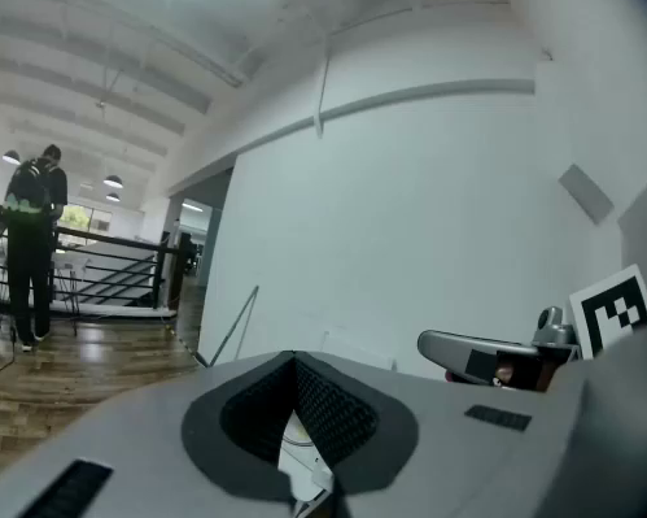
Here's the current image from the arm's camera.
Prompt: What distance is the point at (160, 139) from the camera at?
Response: About 3.37 meters.

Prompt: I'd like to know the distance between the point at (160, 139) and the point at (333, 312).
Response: About 5.71 meters.

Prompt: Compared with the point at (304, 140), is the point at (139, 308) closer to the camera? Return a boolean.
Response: False

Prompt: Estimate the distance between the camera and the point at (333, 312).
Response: About 0.91 meters.

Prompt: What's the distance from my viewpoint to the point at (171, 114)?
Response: About 2.67 meters.

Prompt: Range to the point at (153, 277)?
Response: About 2.17 meters.

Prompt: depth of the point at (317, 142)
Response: About 1.15 meters.

